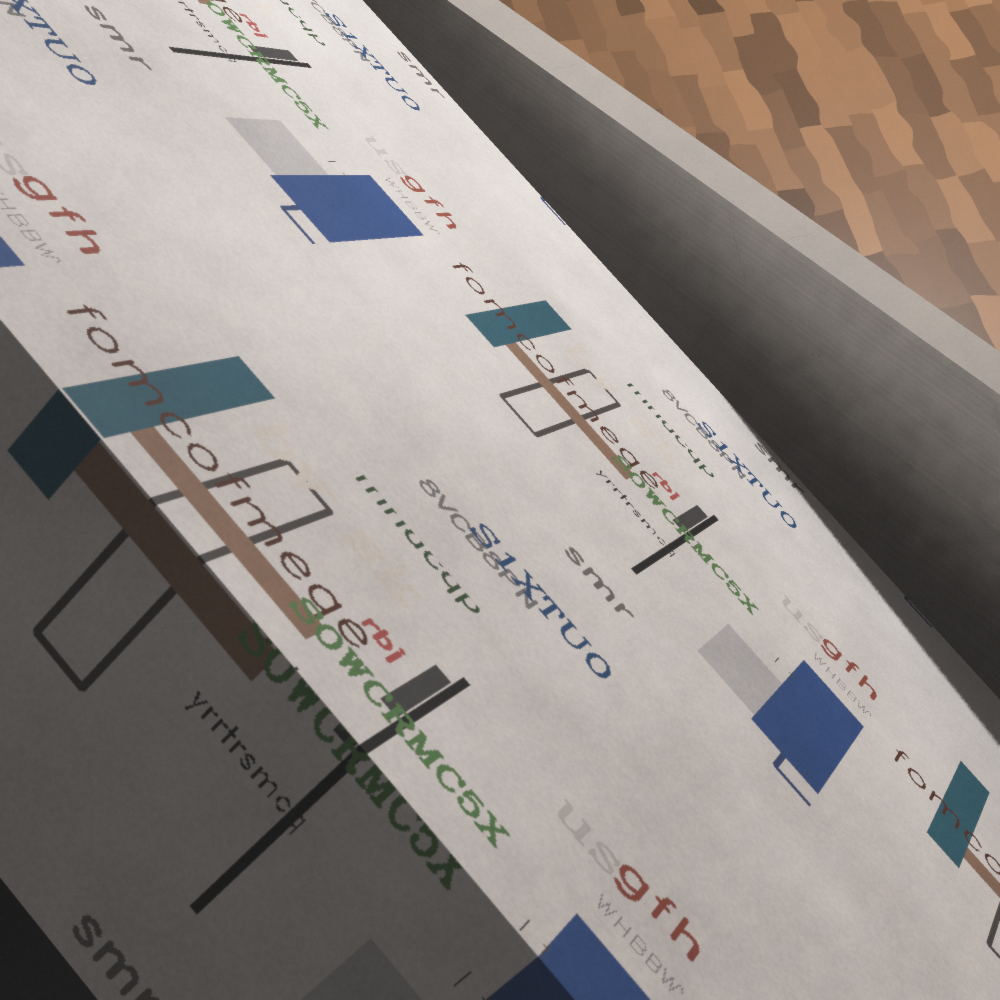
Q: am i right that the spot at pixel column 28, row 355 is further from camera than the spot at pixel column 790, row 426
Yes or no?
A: No
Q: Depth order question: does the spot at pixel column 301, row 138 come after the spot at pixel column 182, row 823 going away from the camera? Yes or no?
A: Yes
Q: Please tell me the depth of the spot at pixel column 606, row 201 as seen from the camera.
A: 17.0 in
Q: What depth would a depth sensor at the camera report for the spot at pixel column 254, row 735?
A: 8.1 in
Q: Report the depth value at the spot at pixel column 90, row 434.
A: 8.1 in
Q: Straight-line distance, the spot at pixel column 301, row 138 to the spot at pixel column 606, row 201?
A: 5.0 in
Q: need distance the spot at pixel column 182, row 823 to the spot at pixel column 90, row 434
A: 1.8 in
